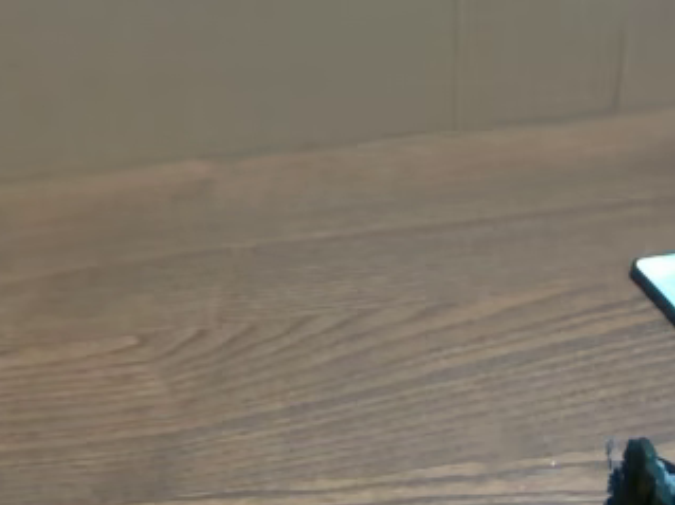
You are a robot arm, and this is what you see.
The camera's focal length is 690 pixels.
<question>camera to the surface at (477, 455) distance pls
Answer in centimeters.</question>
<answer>30.9 centimeters or so.</answer>
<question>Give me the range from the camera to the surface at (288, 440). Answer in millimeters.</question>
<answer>The camera is 324 millimeters from the surface at (288, 440).</answer>
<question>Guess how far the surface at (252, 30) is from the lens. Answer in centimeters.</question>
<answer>Around 57.3 centimeters.</answer>
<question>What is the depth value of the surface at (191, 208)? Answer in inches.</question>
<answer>Its depth is about 21.1 inches.</answer>
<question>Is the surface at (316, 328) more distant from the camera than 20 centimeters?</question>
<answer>yes</answer>
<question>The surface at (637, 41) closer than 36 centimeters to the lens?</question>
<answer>no</answer>
